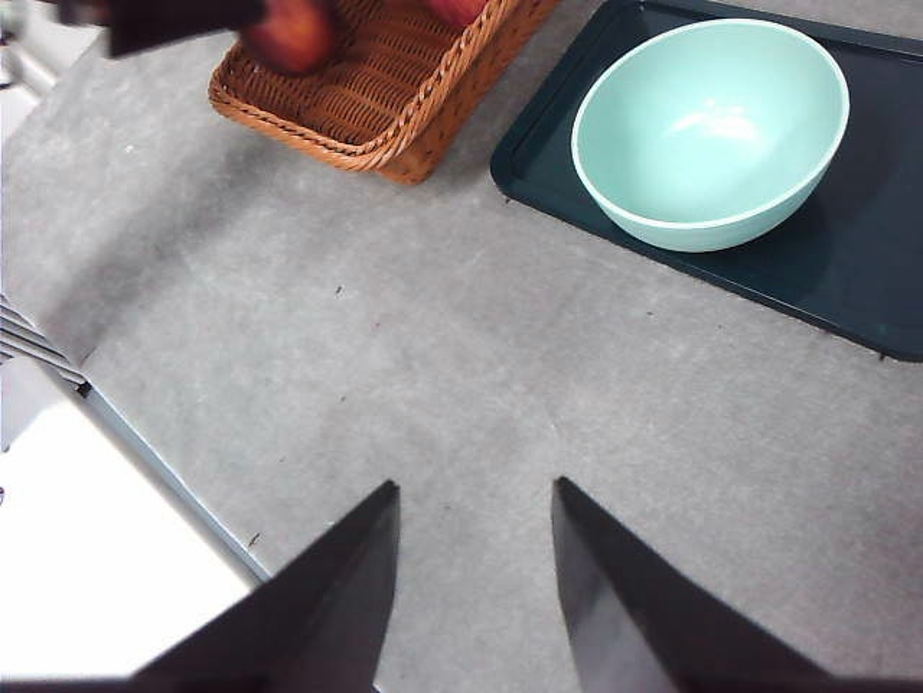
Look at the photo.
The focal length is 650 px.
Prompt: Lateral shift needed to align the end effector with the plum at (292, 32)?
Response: left: 11.2 centimeters

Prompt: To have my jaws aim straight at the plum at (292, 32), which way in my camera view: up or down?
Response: up

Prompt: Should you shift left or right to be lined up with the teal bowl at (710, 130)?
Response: right

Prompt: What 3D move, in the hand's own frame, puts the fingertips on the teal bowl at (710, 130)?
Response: right: 12.8 centimeters; up: 5.2 centimeters; forward: 26.8 centimeters

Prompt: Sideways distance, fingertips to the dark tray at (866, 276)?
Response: right: 18.0 centimeters

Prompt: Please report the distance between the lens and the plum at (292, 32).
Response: ~40.4 centimeters

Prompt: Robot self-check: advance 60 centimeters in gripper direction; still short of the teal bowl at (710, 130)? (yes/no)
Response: no

